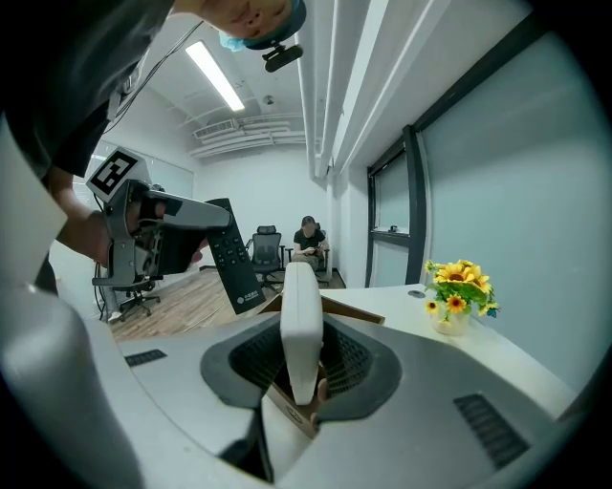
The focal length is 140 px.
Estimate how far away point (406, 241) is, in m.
1.049
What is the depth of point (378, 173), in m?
1.540
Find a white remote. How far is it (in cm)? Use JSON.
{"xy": [298, 326], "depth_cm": 7.1}
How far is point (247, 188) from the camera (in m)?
2.951
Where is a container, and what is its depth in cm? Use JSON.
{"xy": [349, 310], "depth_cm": 23.2}
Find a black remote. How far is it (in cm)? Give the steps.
Pixel: (234, 253)
Endpoints: (214, 260), (246, 249)
Size in pixels = sqrt((246 - 214)^2 + (260 - 249)^2) = 34 px
Physical size: about 4.3 cm
Depth = focal length * physical size / size in pixels = 140 * 4.3 / 34 = 17.7 cm
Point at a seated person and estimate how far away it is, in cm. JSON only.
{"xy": [308, 240], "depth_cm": 196.9}
